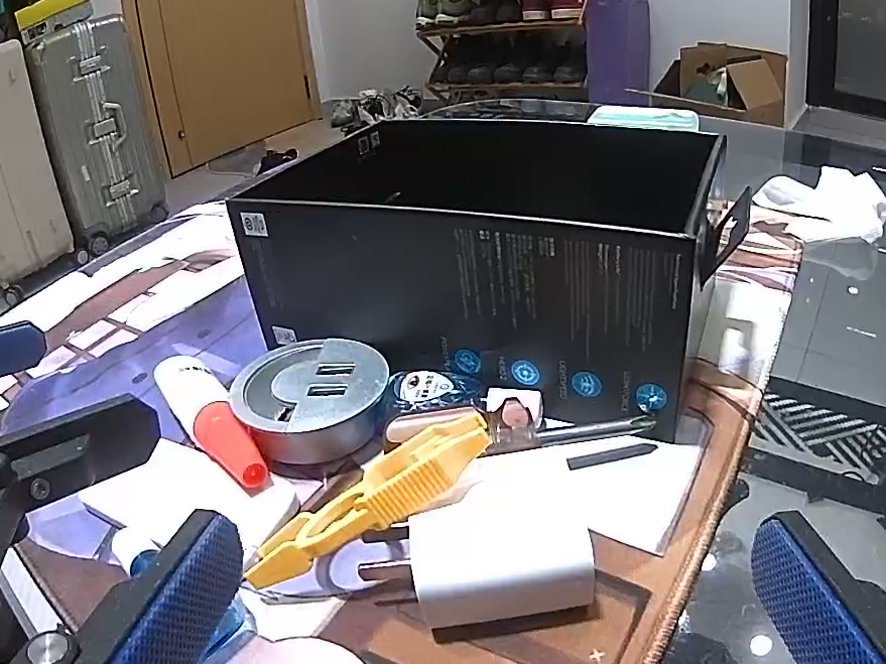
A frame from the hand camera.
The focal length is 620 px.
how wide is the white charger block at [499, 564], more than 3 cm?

Yes

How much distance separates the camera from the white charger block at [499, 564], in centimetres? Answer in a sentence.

The z-distance from the camera to the white charger block at [499, 564] is 13.6 cm.

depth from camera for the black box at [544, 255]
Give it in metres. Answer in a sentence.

The depth of the black box at [544, 255] is 0.181 m.

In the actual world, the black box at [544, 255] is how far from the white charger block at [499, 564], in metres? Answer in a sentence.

The Euclidean distance from the black box at [544, 255] to the white charger block at [499, 564] measures 0.090 m.

